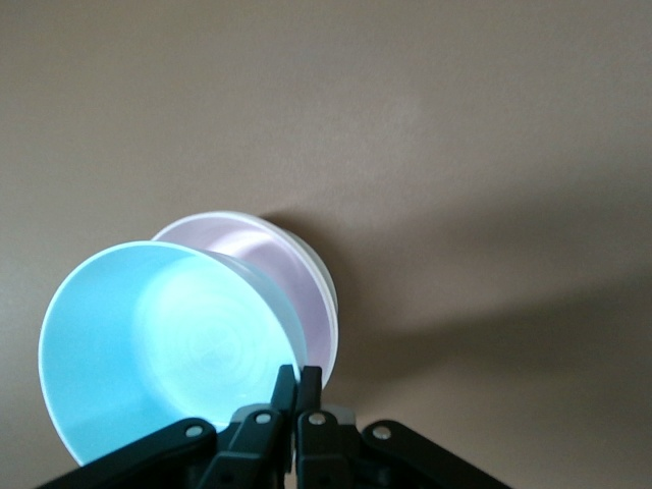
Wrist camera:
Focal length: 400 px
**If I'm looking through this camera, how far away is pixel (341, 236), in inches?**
9.3 inches.

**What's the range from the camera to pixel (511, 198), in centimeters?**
20.4 centimeters.

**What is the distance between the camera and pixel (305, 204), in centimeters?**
23.9 centimeters.

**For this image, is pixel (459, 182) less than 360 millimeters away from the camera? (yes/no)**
Yes.

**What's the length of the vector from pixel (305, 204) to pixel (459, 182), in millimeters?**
90 millimeters.

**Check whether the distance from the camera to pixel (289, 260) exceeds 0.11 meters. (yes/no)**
Yes.

